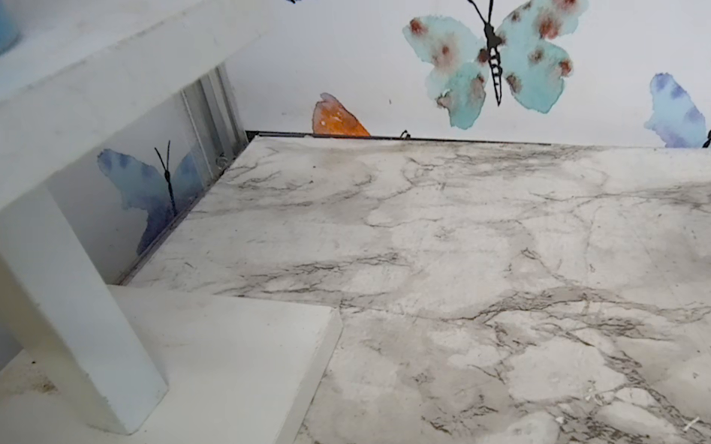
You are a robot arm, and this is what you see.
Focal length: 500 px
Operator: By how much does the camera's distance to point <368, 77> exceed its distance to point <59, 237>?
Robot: about 29.0 cm
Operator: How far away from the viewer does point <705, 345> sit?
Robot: about 22.7 cm
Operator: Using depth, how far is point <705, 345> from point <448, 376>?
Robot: about 13.6 cm
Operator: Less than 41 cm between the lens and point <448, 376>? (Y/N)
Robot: Y
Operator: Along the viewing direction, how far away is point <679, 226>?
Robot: about 30.9 cm
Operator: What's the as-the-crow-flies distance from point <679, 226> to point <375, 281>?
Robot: about 20.8 cm
